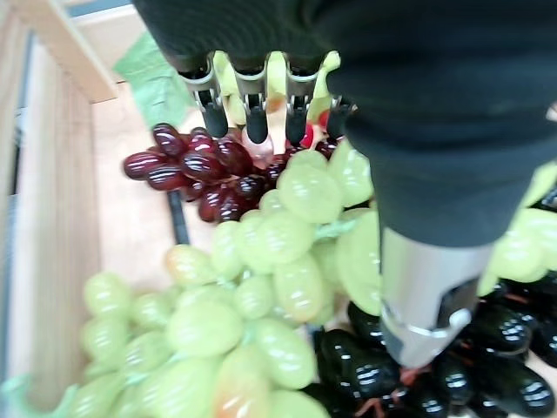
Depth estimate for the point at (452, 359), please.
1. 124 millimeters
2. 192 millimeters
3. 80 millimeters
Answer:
1. 124 millimeters
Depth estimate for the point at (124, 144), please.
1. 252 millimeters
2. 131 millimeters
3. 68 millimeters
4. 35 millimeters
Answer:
1. 252 millimeters
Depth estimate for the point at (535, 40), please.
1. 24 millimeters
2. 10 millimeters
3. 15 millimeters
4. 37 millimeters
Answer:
4. 37 millimeters
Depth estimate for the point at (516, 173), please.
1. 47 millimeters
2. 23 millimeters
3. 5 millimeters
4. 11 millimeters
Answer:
1. 47 millimeters
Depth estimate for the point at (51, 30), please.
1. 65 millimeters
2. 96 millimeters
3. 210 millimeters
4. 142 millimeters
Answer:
3. 210 millimeters
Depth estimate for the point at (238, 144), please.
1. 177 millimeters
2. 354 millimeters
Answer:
1. 177 millimeters
